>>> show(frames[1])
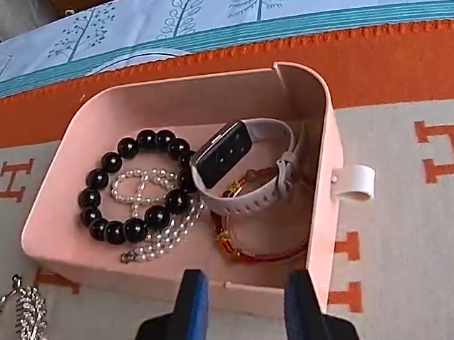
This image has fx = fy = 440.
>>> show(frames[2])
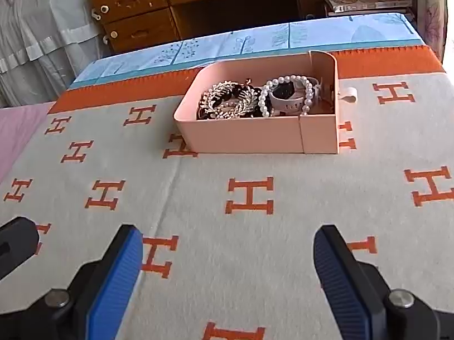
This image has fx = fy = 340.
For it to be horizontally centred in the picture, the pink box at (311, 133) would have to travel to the left.
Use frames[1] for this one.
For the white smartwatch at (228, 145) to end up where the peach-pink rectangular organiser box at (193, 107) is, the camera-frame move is 0.025 m left, 0.027 m up and 0.030 m forward.
